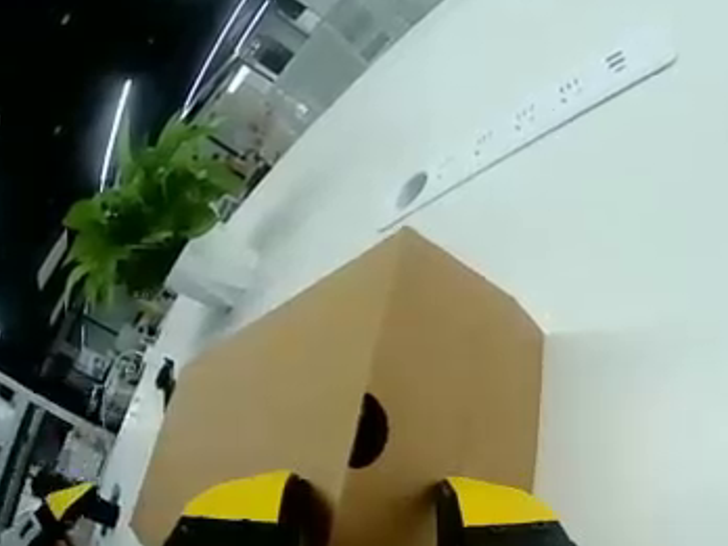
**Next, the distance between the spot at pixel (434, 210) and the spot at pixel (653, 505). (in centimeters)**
27.9 cm

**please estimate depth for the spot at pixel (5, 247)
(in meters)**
3.223 m

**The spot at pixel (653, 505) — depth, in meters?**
0.115 m

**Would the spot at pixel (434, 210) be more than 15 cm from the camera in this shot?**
yep

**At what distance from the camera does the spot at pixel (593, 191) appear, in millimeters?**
218 mm

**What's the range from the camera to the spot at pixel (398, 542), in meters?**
0.107 m

